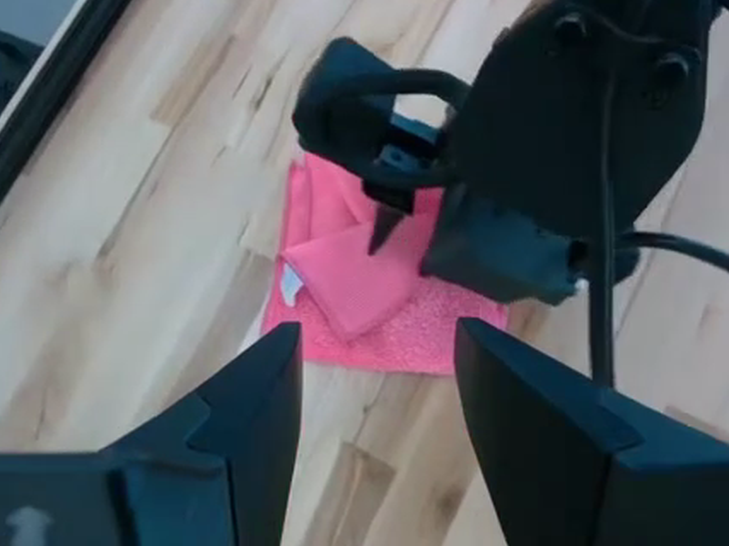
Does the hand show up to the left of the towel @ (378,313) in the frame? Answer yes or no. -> Yes.
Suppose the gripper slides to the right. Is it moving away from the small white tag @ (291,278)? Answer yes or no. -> Yes.
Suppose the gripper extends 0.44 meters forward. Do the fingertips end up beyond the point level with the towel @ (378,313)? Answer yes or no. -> Yes.
